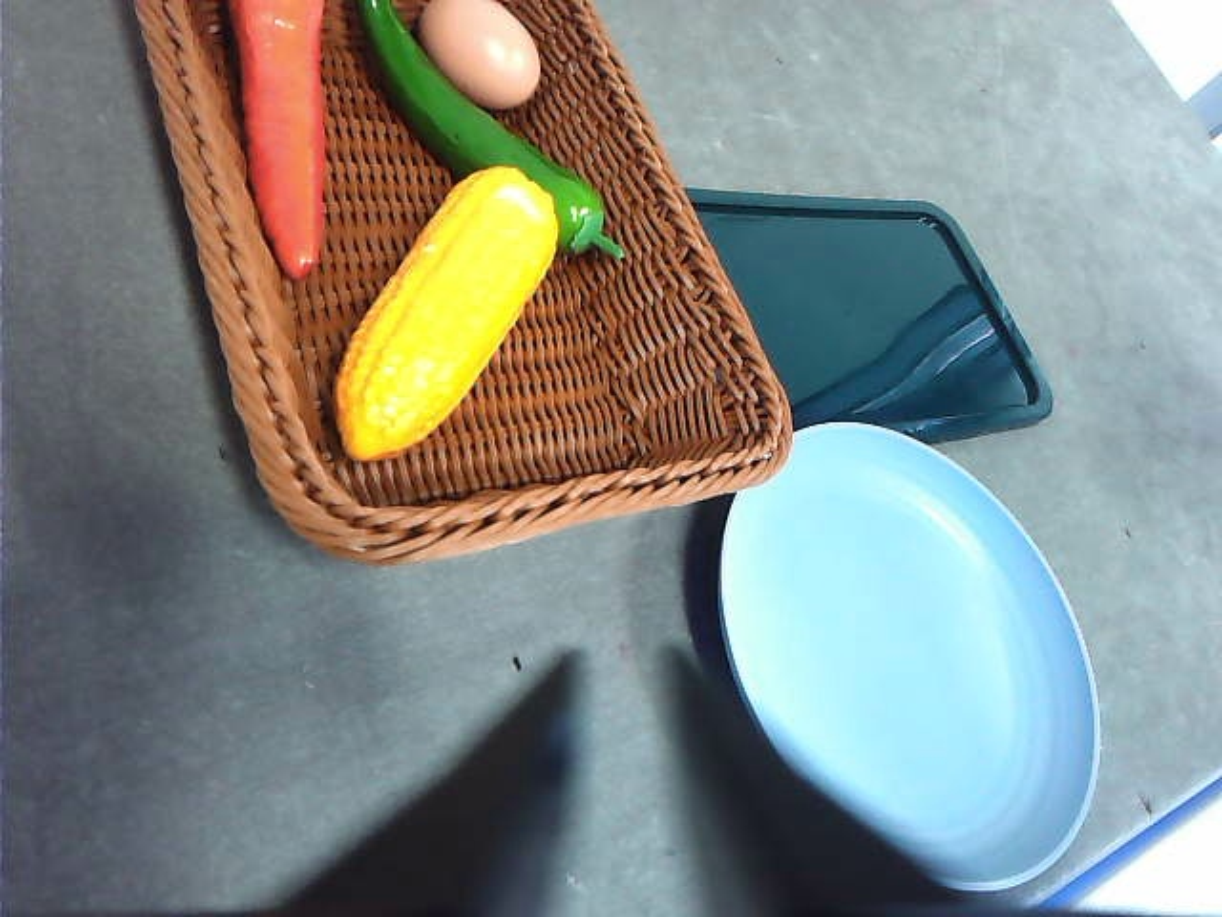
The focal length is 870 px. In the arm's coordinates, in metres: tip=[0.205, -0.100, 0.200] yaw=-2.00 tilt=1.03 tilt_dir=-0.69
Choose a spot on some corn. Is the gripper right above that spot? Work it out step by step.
Corn: at (430, 333)
Where the gripper would land: (385, 884)
Error right in the picture ≈ -0.023 m (measured in the arm's xy plane; from this camera angle, the point appears right of the landing spot)
Error up in the picture ≈ 0.158 m
Picture right, in the arm's axes = (cos(yaw), sin(yaw)) = (cos(-2.00), sin(-2.00)) = (-0.416, -0.909)
Picture up, in the arm's axes = (-sin(yaw), cos(yaw)) = (0.909, -0.416)
Move = error right × picture right + error up × picture up = -0.023 × (-0.416, -0.909) + 0.158 × (0.909, -0.416) = (0.153, -0.045) m
New position = tip + move = (0.205, -0.100) + (0.153, -0.045) = (0.358, -0.145) m
Length of the move = √(0.153² + (-0.045)²) = 0.159 m
Lined up (within 0.02 m)? 0.159 ≥ 0.02, so no
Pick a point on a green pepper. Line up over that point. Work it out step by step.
Green pepper: at (455, 128)
Where the gripper would land: (385, 884)
Error right in the picture ≈ -0.026 m (measured in the arm's xy plane; from this camera angle, the point appears right of the landing spot)
Error up in the picture ≈ 0.286 m
Picture right, in the arm's axes = (cos(yaw), sin(yaw)) = (cos(-2.00), sin(-2.00)) = (-0.416, -0.909)
Picture up, in the arm's axes = (-sin(yaw), cos(yaw)) = (0.909, -0.416)
Move = error right × picture right + error up × picture up = -0.026 × (-0.416, -0.909) + 0.286 × (0.909, -0.416) = (0.271, -0.095) m
New position = tip + move = (0.205, -0.100) + (0.271, -0.095) = (0.476, -0.195) m
Length of the move = √(0.271² + (-0.095)²) = 0.287 m
Lined up already (within 0.02 m)? 0.287 ≥ 0.02, so no
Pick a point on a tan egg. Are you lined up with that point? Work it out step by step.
Tan egg: at (472, 39)
Where the gripper would land: (385, 884)
Error right in the picture ≈ -0.028 m (measured in the arm's xy plane; from this camera angle, the point appears right of the landing spot)
Error up in the picture ≈ 0.332 m
Picture right, in the arm's axes = (cos(yaw), sin(yaw)) = (cos(-2.00), sin(-2.00)) = (-0.416, -0.909)
Picture up, in the arm's axes = (-sin(yaw), cos(yaw)) = (0.909, -0.416)
Move = error right × picture right + error up × picture up = -0.028 × (-0.416, -0.909) + 0.332 × (0.909, -0.416) = (0.313, -0.113) m
New position = tip + move = (0.205, -0.100) + (0.313, -0.113) = (0.518, -0.213) m
Length of the move = √(0.313² + (-0.113)²) = 0.333 m
Lined up (within 0.02 m)? 0.333 ≥ 0.02, so no
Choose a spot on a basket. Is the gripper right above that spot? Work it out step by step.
Basket: at (631, 396)
Where the gripper would land: (385, 884)
Error right in the picture ≈ 0.069 m
Error up in the picture ≈ 0.191 m
Picture right, in the arm's axes = (cos(yaw), sin(yaw)) = (cos(-2.00), sin(-2.00)) = (-0.416, -0.909)
Picture up, in the arm's axes = (-sin(yaw), cos(yaw)) = (0.909, -0.416)
Move = error right × picture right + error up × picture up = 0.069 × (-0.416, -0.909) + 0.191 × (0.909, -0.416) = (0.145, -0.142) m
New position = tip + move = (0.205, -0.100) + (0.145, -0.142) = (0.350, -0.242) m
Length of the move = √(0.145² + (-0.142)²) = 0.203 m
Lined up (within 0.02 m)? 0.203 ≥ 0.02, so no
